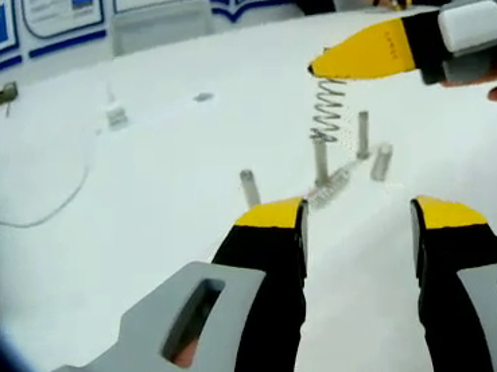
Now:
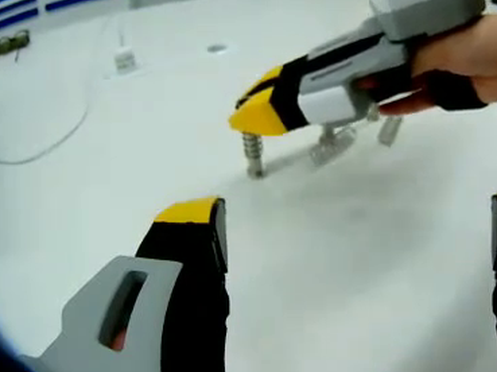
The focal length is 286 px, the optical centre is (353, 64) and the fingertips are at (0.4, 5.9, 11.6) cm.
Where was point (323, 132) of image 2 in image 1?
[318, 176]
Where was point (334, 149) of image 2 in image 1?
[331, 191]
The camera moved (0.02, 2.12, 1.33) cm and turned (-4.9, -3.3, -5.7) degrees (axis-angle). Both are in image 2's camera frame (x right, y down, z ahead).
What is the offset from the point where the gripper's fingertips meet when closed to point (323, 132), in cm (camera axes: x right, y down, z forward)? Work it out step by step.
Match in image 1: (318, 176)
Lens distortion: too large to triangulate
Depth by eye ≈ 26.7 cm
Right of the camera ≈ -2.9 cm
Down from the camera ≈ 6.5 cm
From the fingertips = (right, down, depth) − fingertips = (-2.9, 6.5, 26.7) − (0.4, 5.9, 11.6) = (-3.3, 0.6, 15.1) cm
Would closing now pinch that exact spot? no
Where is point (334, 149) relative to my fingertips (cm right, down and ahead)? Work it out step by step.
Match in image 1: (331, 191)
Lens distortion: too large to triangulate
Depth by eye ≈ 26.0 cm
Right of the camera ≈ -1.8 cm
Down from the camera ≈ 8.0 cm
From the fingertips = (right, down, depth) − fingertips = (-1.8, 8.0, 26.0) − (0.4, 5.9, 11.6) = (-2.2, 2.1, 14.4) cm
Would closing now pinch that exact spot? no
